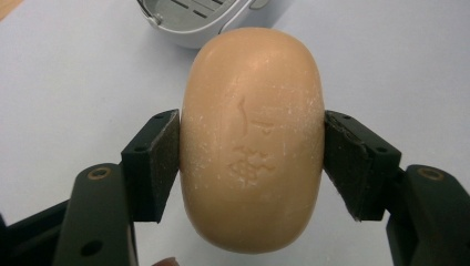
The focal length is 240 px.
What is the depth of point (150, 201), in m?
0.08
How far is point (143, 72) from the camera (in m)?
0.22
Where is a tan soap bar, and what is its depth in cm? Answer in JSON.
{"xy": [252, 134], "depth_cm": 8.2}
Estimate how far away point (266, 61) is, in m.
0.09
